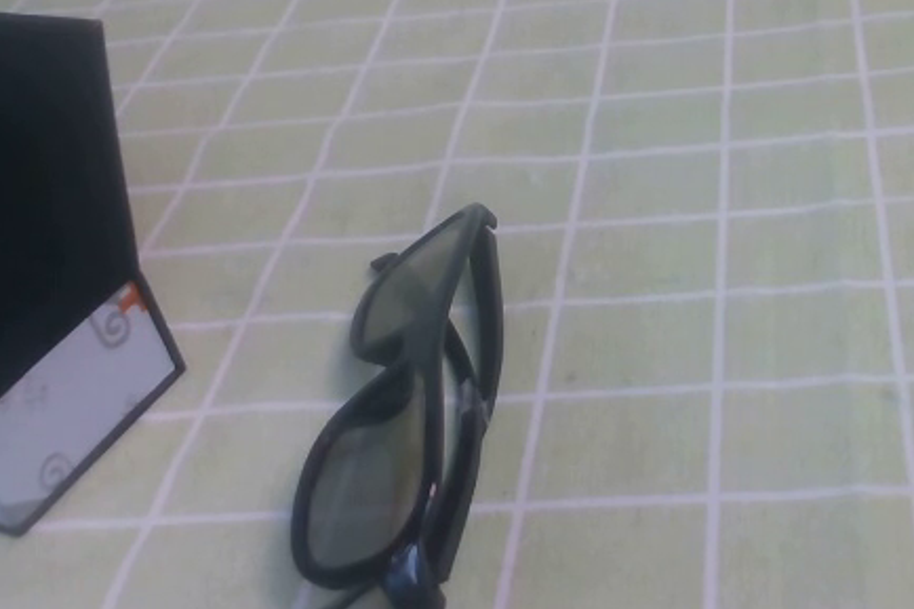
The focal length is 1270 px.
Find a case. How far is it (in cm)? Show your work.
Pixel: (62, 403)
Endpoints: (82, 20), (82, 475)
Size in the image = 475 - 20 = 455 px
Actual size: about 11.9 cm
Distance from the camera = focal length * actual size / size in the image = 1270 * 11.9 / 455 = 33.2 cm
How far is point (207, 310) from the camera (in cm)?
39.0
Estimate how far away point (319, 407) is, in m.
0.350
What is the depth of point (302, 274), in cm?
39.7
